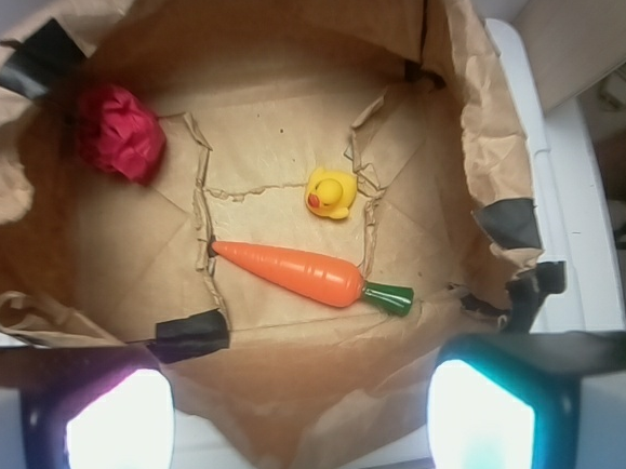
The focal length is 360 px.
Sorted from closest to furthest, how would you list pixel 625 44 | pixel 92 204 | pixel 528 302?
pixel 528 302, pixel 625 44, pixel 92 204

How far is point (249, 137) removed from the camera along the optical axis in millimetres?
245

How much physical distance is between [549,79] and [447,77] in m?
0.111

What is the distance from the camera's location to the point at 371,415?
11.9cm

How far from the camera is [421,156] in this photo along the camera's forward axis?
245 mm

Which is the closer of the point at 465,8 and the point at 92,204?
the point at 465,8

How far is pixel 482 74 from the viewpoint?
0.454 feet

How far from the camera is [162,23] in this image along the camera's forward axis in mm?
193

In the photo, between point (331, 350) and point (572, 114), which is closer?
point (331, 350)

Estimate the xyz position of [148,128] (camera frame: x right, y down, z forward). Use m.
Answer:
(-0.098, -0.064, 0.207)

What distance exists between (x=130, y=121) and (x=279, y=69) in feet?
0.350

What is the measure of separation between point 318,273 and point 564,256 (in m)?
0.172

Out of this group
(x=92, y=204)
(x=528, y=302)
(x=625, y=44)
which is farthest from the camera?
(x=92, y=204)

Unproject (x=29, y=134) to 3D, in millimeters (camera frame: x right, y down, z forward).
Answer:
(-129, -46, 148)

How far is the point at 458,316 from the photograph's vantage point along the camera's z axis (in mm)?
211

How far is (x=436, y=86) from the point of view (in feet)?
0.745

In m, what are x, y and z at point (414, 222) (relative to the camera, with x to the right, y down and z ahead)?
(0.068, -0.008, 0.241)

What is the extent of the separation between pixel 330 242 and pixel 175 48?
16.0 centimetres

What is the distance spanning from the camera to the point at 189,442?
0.714 feet

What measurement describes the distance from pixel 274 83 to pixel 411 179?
0.115 metres

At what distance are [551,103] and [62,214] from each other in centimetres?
33.7

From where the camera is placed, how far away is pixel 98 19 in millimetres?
154

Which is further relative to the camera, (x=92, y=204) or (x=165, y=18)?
(x=92, y=204)
